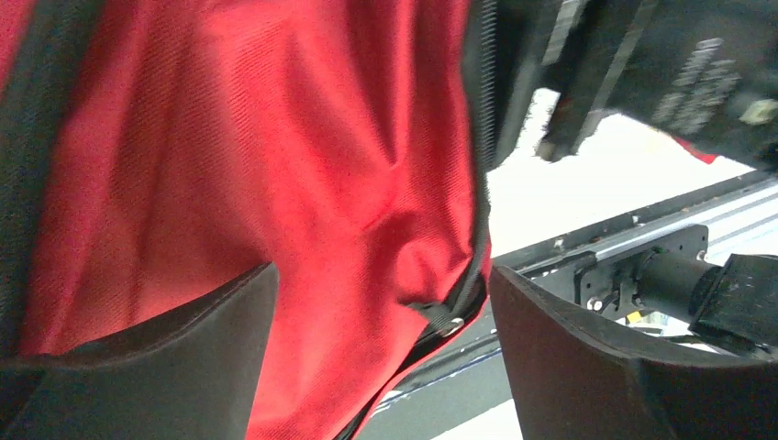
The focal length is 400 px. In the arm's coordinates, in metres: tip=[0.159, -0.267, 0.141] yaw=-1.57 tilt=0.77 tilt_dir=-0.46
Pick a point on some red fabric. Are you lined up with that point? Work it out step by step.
Red fabric: at (266, 137)
Where the gripper would land if it went straight down: (353, 249)
Error right in the picture ≈ -0.038 m
Error up in the picture ≈ 0.050 m
Picture right, in the arm's axes = (cos(yaw), sin(yaw)) = (cos(-1.57), sin(-1.57)) = (0.001, -1.000)
Picture up, in the arm's axes = (-sin(yaw), cos(yaw)) = (1.000, 0.001)
Move = error right × picture right + error up × picture up = -0.038 × (0.001, -1.000) + 0.050 × (1.000, 0.001) = (0.050, 0.038) m
Goal = tip + move = (0.159, -0.267) + (0.050, 0.038) = (0.209, -0.229) m
Length of the move = √(0.050² + 0.038²) = 0.063 m
Lined up (within 0.02 m)? 0.063 ≥ 0.02, so no
